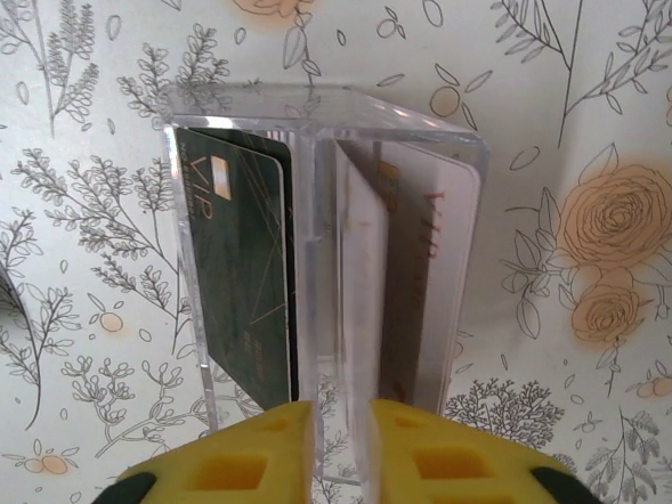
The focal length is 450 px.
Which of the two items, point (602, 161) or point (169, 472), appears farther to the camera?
point (602, 161)

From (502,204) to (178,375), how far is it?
0.479ft

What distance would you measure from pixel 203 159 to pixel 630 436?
0.735 ft

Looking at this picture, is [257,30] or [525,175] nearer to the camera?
[257,30]

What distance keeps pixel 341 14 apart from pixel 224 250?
0.250 ft

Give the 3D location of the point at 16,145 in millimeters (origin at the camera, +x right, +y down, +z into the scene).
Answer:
(-105, -35, 144)

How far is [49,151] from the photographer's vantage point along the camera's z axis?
5.71 inches

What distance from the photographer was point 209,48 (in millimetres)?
132

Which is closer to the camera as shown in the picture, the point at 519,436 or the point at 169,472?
the point at 169,472

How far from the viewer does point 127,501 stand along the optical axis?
0.06 metres

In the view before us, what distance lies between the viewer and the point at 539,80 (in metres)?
0.14

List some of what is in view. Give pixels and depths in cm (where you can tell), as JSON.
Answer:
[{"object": "clear plastic tray", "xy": [309, 98]}, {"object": "dark green card", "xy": [241, 275], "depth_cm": 12.2}]

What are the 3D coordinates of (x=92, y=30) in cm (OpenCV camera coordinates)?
(-7.2, -6.5, 13.0)

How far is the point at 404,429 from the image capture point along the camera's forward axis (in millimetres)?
76

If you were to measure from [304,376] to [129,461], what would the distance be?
141 millimetres

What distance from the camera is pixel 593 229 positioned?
16.0 cm

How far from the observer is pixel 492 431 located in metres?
0.20

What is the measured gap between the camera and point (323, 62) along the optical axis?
13.4cm
